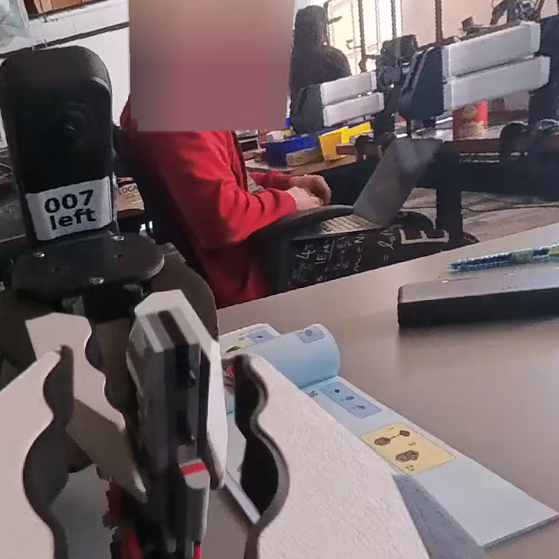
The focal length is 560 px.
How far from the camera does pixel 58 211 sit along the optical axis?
264 mm

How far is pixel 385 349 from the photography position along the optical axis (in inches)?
19.17

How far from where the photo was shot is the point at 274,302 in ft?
2.156

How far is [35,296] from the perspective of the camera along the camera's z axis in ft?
0.766

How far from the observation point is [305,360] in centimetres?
42.8

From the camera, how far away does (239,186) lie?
1.331m

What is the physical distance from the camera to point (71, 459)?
0.299 meters
